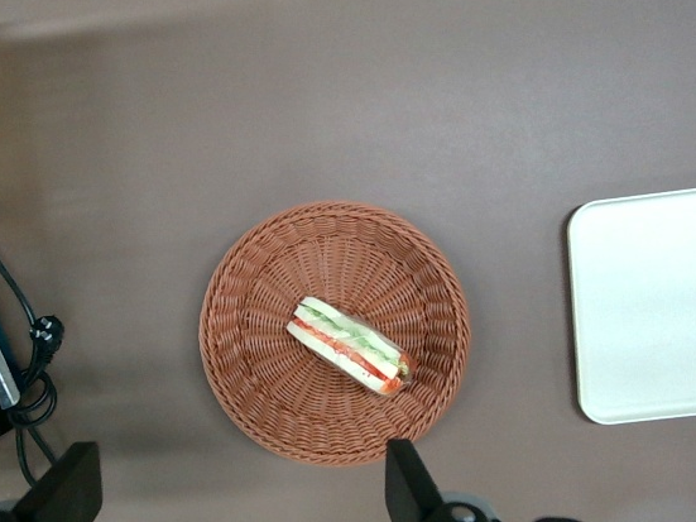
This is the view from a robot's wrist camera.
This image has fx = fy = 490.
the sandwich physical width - 5 centimetres
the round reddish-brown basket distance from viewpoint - 57 centimetres
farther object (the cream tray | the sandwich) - the cream tray
